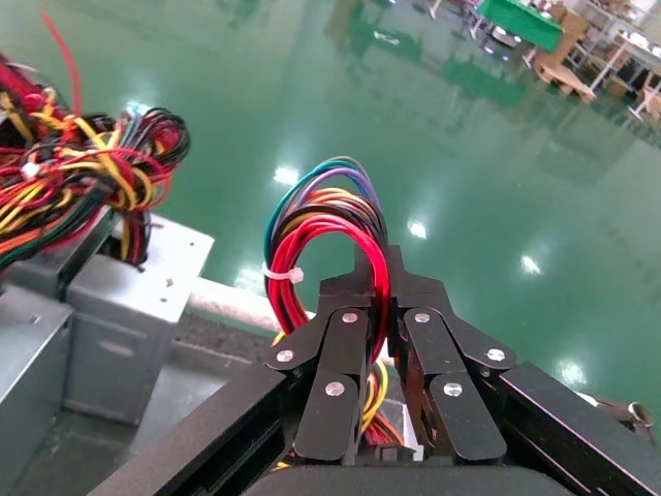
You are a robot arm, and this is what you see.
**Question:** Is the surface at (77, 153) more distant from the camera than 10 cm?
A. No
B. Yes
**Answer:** B

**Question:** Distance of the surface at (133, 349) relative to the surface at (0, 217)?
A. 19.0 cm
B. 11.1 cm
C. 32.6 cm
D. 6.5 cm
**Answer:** B

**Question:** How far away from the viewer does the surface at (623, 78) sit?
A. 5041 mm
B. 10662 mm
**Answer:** A

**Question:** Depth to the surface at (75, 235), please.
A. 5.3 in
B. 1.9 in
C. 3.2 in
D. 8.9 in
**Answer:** D

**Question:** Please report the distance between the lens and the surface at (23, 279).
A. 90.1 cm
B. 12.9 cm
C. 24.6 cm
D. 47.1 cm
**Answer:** C

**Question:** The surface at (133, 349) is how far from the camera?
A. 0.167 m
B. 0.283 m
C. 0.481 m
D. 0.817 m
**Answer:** B

